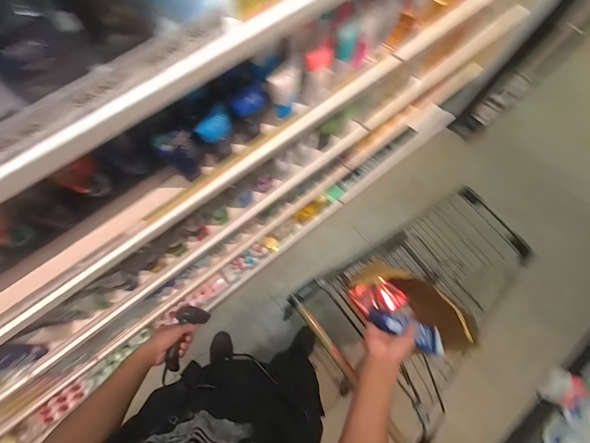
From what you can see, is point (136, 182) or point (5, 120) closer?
point (5, 120)

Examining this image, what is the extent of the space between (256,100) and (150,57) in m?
0.261

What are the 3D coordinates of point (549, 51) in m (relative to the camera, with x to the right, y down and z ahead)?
(1.403, -0.937, 1.680)

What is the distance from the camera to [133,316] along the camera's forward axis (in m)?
1.188

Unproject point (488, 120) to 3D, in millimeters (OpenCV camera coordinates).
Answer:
(1379, -722, 2169)

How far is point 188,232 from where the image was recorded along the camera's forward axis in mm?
908

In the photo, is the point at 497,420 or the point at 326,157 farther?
the point at 497,420

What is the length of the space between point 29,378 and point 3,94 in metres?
0.976

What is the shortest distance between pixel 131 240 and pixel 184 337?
0.327m

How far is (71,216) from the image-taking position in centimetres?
57.1

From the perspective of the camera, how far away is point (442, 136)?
2594 millimetres

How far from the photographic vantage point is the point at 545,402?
1.702 m

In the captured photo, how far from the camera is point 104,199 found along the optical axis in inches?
23.39

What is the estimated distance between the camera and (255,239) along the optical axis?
1.388 m

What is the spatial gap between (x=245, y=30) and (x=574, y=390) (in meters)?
2.310

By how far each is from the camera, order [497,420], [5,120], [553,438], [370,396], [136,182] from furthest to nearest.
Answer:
[497,420] → [553,438] → [136,182] → [370,396] → [5,120]

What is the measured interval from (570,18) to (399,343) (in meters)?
1.845

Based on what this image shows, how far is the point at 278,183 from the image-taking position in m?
1.008

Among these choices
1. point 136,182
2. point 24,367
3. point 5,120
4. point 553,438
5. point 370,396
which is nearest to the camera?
point 5,120

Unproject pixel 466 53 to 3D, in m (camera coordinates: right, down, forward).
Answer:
(0.720, -0.703, 1.276)

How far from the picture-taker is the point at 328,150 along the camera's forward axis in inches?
42.76

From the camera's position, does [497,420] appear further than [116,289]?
Yes

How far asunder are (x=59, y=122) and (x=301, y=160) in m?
0.760
